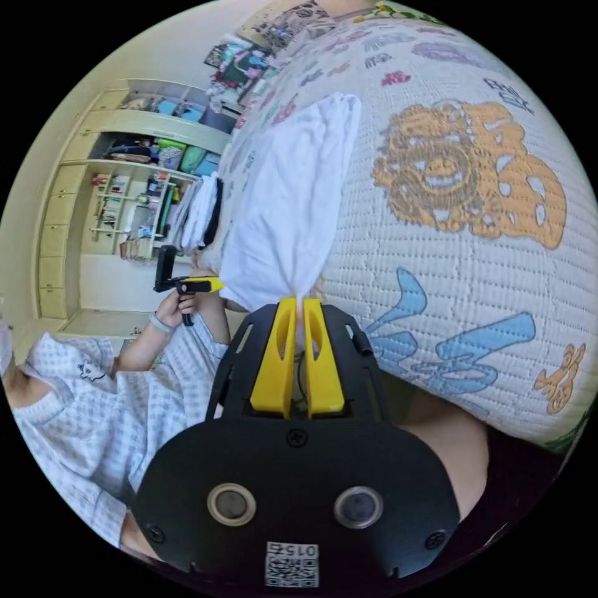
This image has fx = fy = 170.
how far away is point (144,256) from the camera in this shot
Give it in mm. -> That's 1481 mm.
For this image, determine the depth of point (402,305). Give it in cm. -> Somewhere near 10.4 cm.
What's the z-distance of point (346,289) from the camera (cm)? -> It's 13.9 cm away.
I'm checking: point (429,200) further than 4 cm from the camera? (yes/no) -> Yes.
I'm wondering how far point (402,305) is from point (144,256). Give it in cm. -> Around 234.1 cm.
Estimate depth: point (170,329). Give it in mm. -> Roughly 359 mm.
